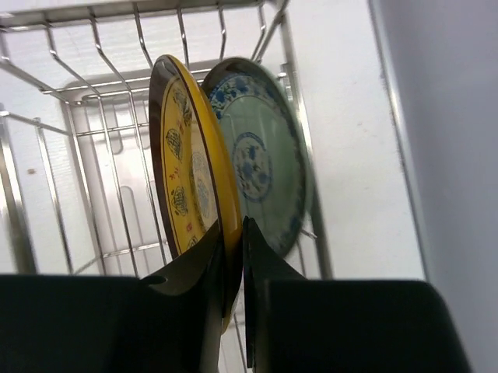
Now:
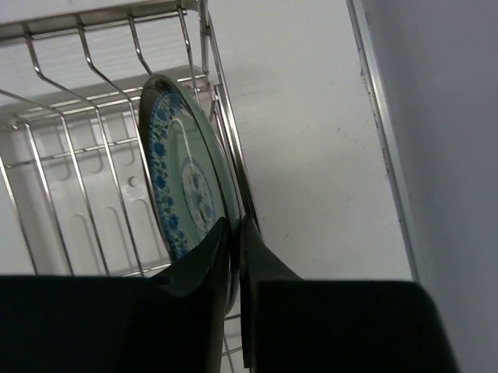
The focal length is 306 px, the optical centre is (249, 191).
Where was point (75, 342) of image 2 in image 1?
on the gripper
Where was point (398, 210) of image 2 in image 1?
[409, 201]
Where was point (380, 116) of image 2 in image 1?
[396, 115]
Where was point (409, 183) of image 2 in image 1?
[420, 177]
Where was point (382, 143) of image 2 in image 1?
[397, 139]
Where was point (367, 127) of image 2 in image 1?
[385, 124]
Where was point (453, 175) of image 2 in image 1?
[460, 169]
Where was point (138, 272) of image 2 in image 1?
hidden
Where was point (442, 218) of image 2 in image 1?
[448, 210]
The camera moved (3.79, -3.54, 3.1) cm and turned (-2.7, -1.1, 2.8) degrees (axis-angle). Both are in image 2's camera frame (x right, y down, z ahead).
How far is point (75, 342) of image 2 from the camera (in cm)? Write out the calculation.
In image 1: it moves with the camera, so can't triangulate
Depth ≈ 3.0 cm
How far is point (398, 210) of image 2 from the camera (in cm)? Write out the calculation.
In image 1: (409, 201)
Lens distortion: small
Corrected for the turn = (409, 201) rotated by (2.7, 1.1, -2.8) degrees = (417, 179)
Shift in y = 179 - 210 = -31 px
Pixels from centre = 179 - 191 = -12 px
Depth = (focal length × move down - pixels from centre × move ahead) / shift = (306 × (-3.54) - (-12) × 3.1) / (-31) = (-1083.24 - (-37.2)) / (-31) = -1046.04 / (-31) = 33.7 cm
